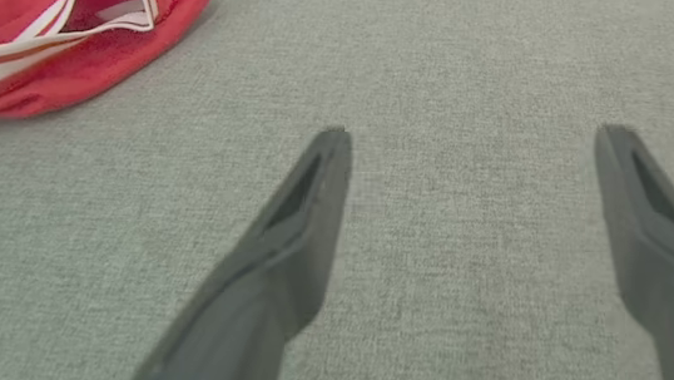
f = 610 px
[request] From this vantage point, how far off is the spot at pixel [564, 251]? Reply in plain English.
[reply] The depth of the spot at pixel [564, 251] is 0.221 m.
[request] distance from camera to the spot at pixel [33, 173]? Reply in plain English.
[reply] From the viewpoint of this photo, the spot at pixel [33, 173] is 0.279 m away.
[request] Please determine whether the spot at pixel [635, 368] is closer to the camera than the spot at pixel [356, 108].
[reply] Yes
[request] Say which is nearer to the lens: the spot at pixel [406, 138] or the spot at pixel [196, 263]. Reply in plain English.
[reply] Depth-wise, of the spot at pixel [406, 138] and the spot at pixel [196, 263], the nearer is the spot at pixel [196, 263].
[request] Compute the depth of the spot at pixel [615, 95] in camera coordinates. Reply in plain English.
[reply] The camera sees the spot at pixel [615, 95] at a depth of 0.282 m.
